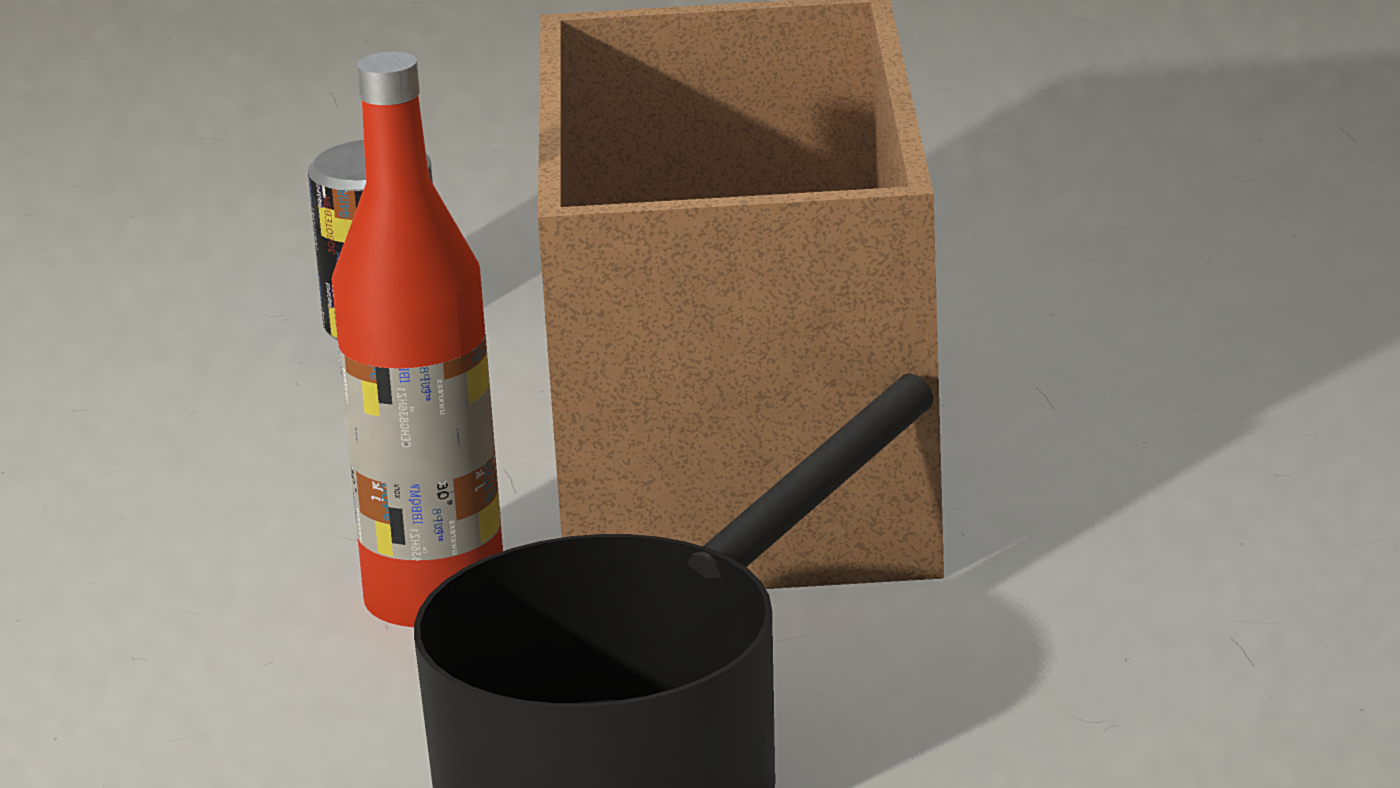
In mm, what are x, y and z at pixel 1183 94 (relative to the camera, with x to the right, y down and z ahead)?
(331, -205, 2694)

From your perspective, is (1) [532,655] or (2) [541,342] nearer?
(1) [532,655]

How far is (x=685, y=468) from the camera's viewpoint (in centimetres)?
204.8

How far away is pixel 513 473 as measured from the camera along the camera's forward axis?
7.282 ft

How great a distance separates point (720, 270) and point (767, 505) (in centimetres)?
13.3

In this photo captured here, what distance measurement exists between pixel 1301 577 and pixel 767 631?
35.7 cm

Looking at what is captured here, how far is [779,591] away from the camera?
2.077m

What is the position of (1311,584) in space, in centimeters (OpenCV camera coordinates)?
(31.9, 9.9, 205.5)

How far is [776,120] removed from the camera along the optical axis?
2.277 metres

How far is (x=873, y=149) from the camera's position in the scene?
2286 mm

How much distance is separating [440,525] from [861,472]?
0.724ft

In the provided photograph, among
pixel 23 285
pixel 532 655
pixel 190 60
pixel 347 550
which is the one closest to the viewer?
pixel 532 655

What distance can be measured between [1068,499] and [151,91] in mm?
916

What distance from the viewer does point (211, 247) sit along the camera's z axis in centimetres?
253.7

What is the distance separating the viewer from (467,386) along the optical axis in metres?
2.016

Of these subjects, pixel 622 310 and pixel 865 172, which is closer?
pixel 622 310

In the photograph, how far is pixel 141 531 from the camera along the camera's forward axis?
2.178 meters
